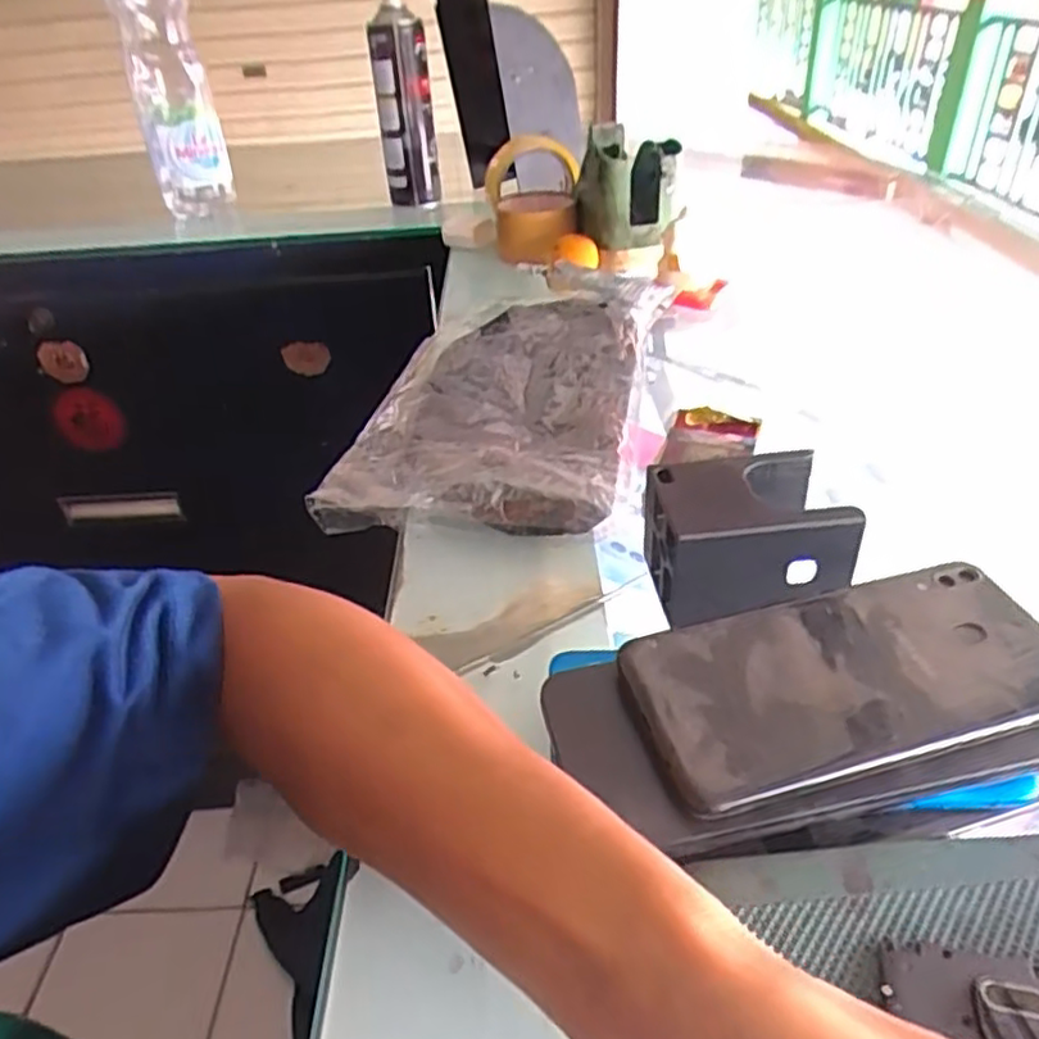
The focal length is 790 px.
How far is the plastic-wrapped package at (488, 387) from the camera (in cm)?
54.2
